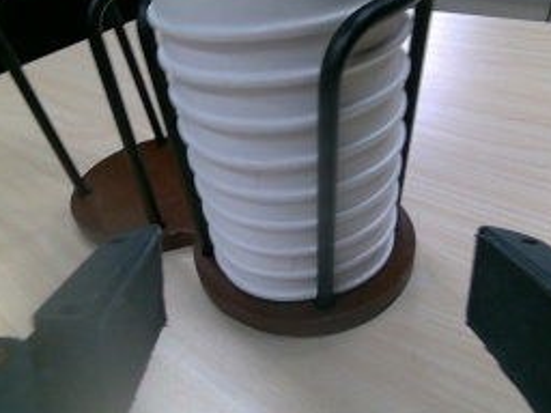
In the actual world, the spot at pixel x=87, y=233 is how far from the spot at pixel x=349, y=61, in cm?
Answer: Around 18.3 centimetres.
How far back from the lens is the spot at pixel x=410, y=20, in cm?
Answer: Around 15.3 centimetres.
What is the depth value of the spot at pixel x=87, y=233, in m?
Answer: Around 0.257 metres.
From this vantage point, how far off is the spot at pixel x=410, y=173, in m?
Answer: Around 0.278 metres.
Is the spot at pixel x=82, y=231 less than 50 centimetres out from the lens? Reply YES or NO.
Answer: YES.
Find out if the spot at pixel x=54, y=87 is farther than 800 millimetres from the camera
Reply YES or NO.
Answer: NO.
